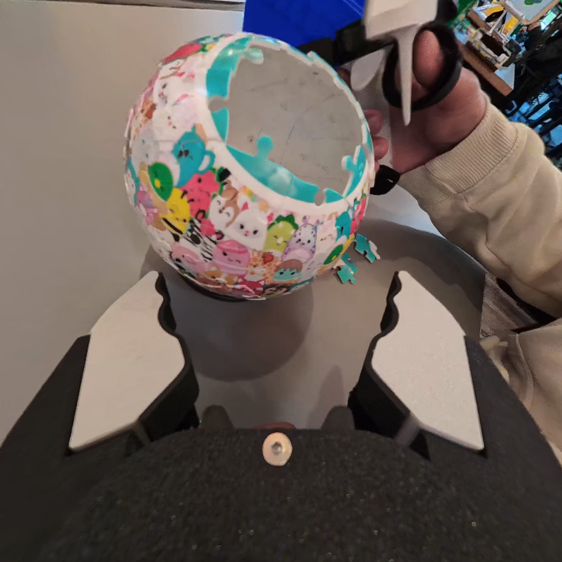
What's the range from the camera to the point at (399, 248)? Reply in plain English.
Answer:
The point at (399, 248) appears at a camera distance of 30 cm.
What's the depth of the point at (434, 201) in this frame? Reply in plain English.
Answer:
The image puts the point at (434, 201) at a depth of 26 cm.
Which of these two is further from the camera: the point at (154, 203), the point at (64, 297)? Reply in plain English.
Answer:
Of the point at (154, 203) and the point at (64, 297), the one with the larger depth is the point at (64, 297).
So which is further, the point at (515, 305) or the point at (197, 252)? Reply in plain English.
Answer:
Looking at the point at (515, 305) and the point at (197, 252), the one further back is the point at (515, 305).
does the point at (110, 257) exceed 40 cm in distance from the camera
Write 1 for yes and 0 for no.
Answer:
0
